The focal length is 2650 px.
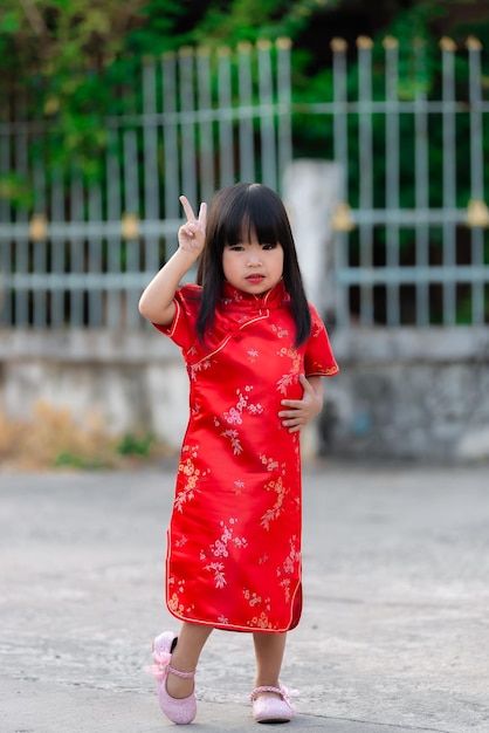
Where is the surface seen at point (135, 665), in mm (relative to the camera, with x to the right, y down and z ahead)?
(-309, 844, 7491)

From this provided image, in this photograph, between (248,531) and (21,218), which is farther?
(21,218)

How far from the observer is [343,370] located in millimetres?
14969

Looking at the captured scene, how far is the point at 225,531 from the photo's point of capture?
6384 millimetres

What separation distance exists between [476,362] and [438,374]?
227mm

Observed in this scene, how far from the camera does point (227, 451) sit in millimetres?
6458

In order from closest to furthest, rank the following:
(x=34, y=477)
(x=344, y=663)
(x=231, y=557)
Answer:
(x=231, y=557) < (x=344, y=663) < (x=34, y=477)

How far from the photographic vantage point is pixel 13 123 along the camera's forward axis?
17099 millimetres

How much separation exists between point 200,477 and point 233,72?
9.54 m

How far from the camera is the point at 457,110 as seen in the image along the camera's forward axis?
15.1m

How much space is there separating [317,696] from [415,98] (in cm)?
877

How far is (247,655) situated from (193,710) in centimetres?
135

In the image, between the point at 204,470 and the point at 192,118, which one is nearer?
the point at 204,470

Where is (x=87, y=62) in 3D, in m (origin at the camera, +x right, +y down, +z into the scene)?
(-1.00, -1.93, 16.84)

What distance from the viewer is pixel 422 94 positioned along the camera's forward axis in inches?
613

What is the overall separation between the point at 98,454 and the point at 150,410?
17.2 inches

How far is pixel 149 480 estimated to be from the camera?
14.4 meters

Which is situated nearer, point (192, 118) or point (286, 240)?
point (286, 240)

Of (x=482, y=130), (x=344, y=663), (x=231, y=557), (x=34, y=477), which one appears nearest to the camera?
(x=231, y=557)

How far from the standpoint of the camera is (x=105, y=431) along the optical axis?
625 inches

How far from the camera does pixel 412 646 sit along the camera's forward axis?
7.84 metres

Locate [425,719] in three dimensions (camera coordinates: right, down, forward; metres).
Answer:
(0.44, 0.85, 6.40)

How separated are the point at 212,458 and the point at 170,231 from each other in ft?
31.5
